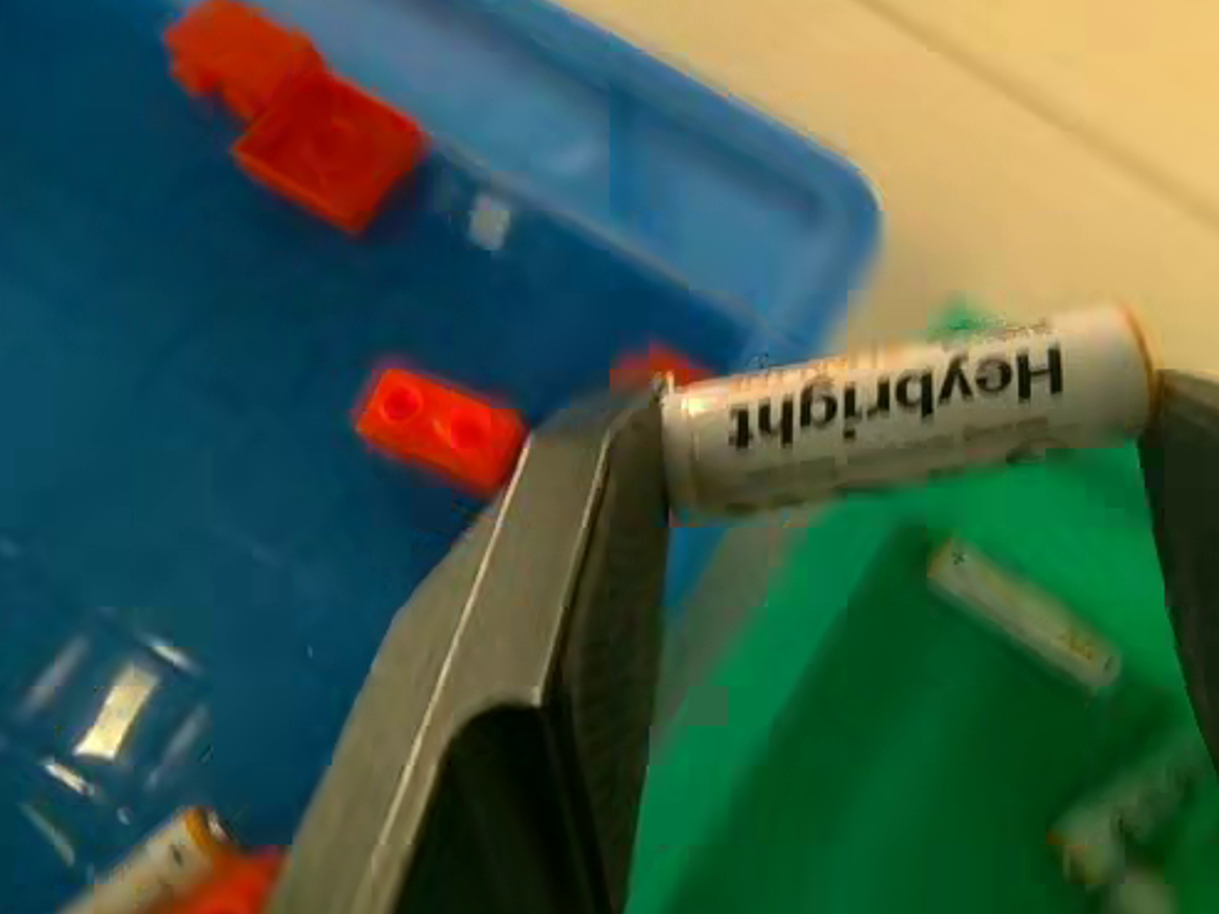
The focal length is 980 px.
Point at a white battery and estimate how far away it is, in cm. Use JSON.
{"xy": [903, 414], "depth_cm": 9.3}
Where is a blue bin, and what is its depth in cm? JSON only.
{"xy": [199, 553], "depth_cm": 20.0}
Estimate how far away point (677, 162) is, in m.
0.206
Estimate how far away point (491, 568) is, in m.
0.067
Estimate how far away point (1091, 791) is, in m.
0.198
